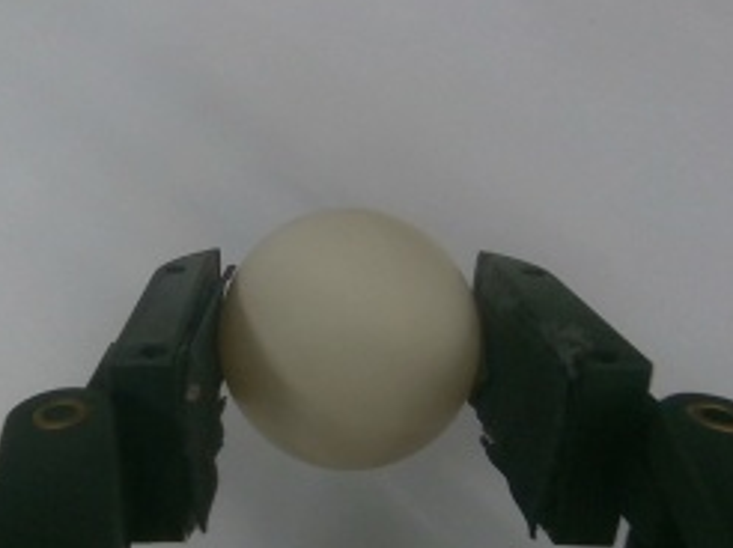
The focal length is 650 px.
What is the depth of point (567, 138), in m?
0.20
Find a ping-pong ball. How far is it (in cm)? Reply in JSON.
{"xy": [350, 323], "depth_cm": 8.8}
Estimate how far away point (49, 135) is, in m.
0.20
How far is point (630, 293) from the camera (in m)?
0.19
